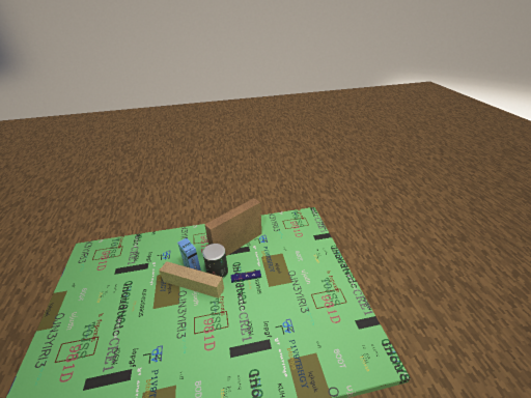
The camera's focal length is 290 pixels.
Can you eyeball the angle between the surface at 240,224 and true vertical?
0 deg
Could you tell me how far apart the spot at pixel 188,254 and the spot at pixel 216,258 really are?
9.4 cm
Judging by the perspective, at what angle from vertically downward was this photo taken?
54 deg
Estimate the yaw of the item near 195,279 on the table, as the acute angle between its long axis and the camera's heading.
69 deg
